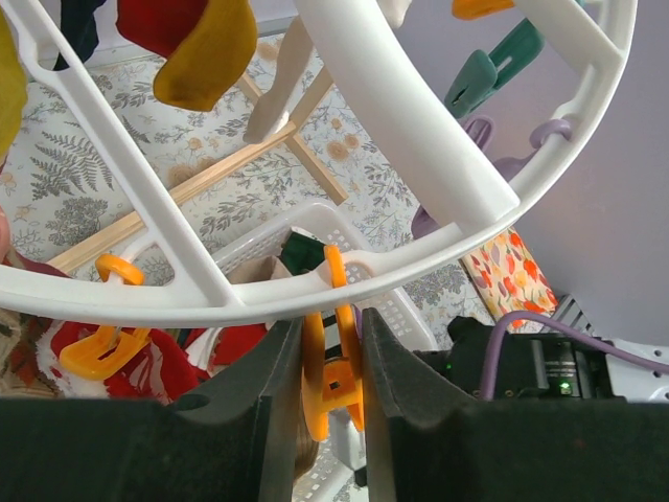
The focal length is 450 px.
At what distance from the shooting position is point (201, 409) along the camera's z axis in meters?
0.068

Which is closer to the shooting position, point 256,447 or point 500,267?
point 256,447

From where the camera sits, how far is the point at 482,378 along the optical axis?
1.023ft

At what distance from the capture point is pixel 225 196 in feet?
2.031

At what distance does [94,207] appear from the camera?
53.1 centimetres

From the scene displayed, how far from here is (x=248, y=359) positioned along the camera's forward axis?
0.321 feet

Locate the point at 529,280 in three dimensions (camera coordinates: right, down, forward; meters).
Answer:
(0.364, 0.056, 0.832)

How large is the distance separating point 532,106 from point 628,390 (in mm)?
580

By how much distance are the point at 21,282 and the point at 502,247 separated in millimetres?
821

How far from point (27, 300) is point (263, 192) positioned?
55.3cm

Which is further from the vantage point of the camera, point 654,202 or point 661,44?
point 654,202

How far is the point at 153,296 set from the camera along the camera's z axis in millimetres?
112

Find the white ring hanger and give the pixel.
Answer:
[407, 126]

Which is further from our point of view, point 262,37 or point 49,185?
point 262,37

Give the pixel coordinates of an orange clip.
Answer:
(332, 366)

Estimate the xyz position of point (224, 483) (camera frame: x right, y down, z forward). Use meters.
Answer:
(-0.014, 0.029, 0.056)

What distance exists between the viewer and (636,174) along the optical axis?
72.6 centimetres

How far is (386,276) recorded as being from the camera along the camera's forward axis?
12.1 cm

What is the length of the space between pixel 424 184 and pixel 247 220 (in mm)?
512
